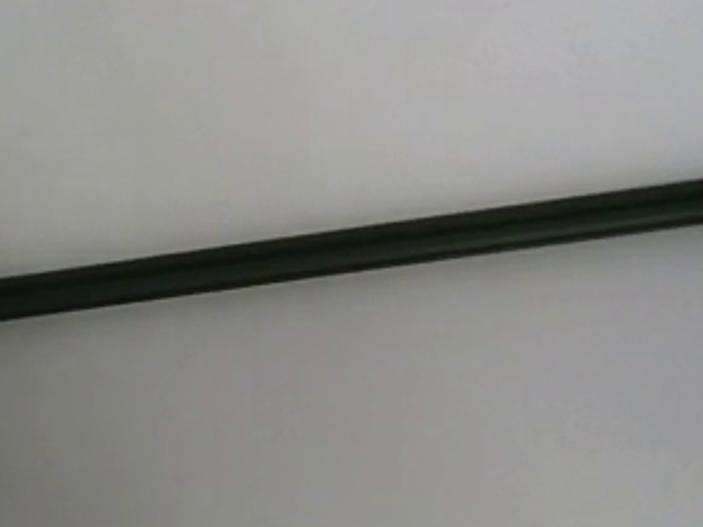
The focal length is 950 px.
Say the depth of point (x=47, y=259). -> Depth: 778 millimeters.
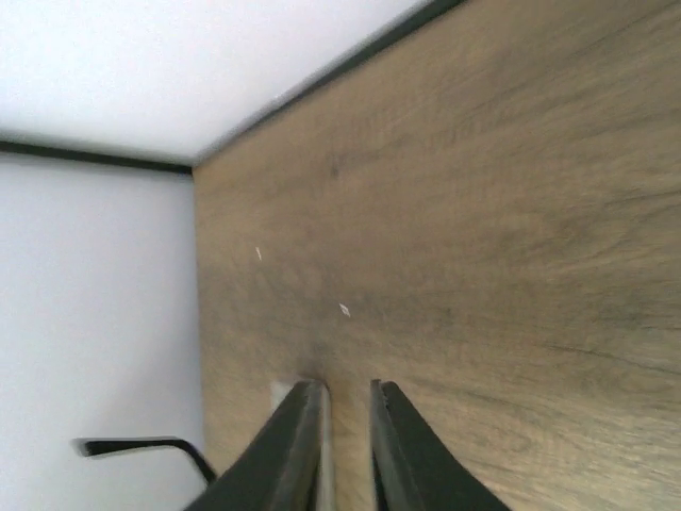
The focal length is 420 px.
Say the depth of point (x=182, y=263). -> Depth: 777 millimeters.
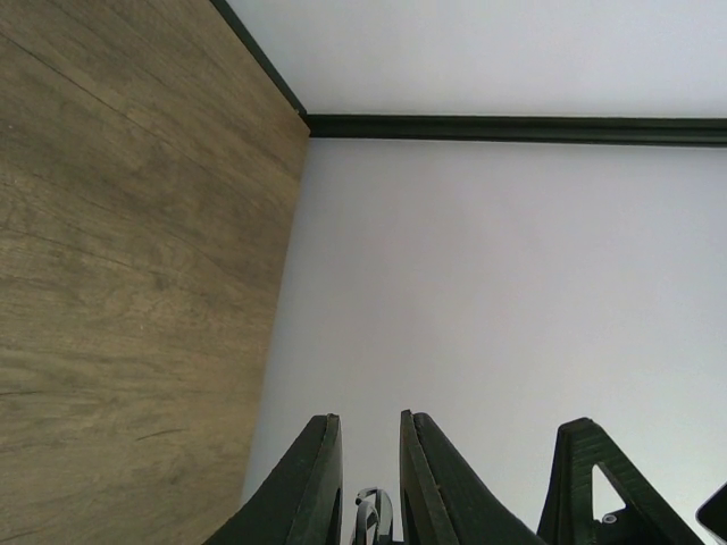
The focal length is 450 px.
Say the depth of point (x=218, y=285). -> Depth: 532 millimeters.
